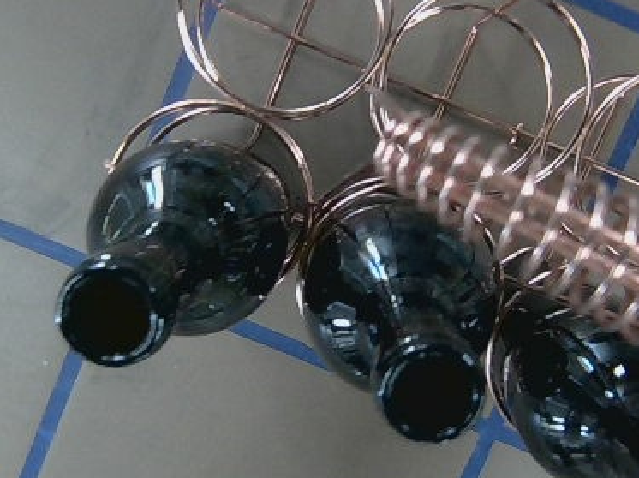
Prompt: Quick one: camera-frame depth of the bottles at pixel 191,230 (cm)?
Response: 24.1

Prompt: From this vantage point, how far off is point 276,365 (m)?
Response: 0.453

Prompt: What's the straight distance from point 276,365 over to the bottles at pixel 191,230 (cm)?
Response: 22.5

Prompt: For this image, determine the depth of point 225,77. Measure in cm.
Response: 43.3

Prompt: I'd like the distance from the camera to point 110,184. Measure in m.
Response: 0.281

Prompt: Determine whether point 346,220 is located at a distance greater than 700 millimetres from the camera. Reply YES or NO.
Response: NO.

